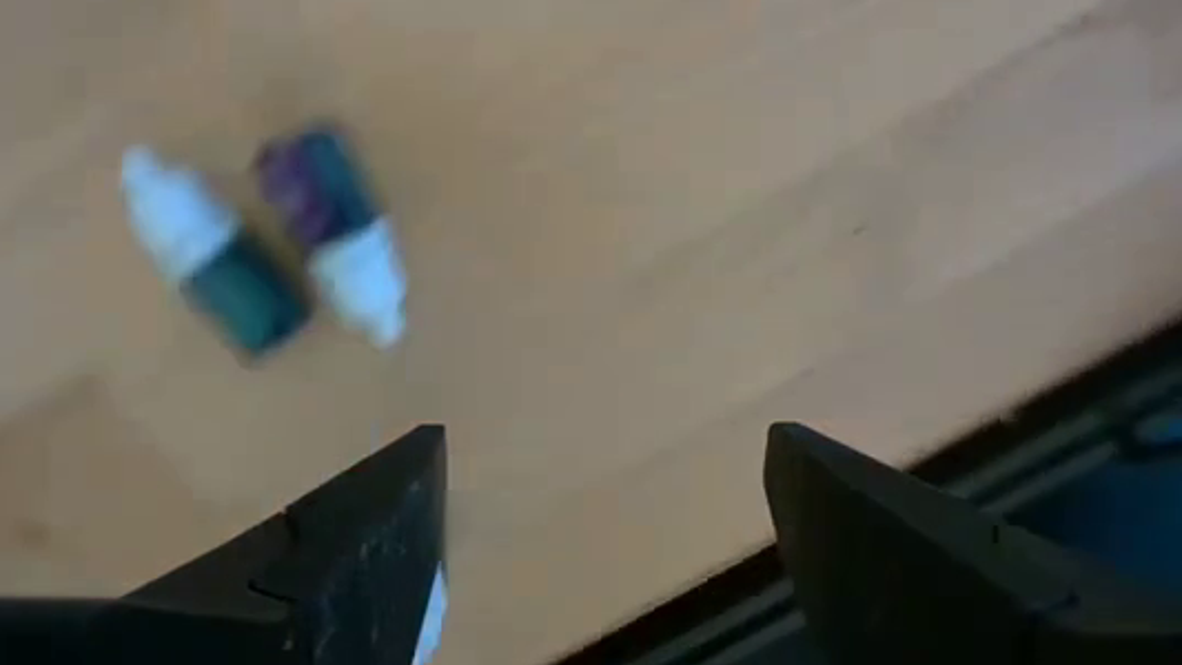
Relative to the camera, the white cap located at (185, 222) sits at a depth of 6.3 inches.
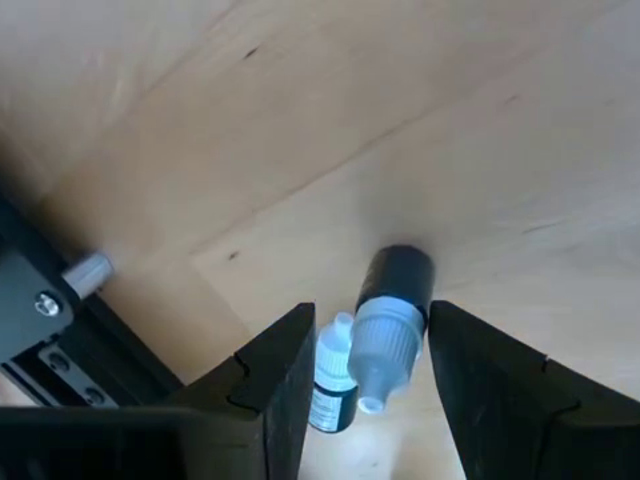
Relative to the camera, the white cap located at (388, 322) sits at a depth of 4.1 inches.
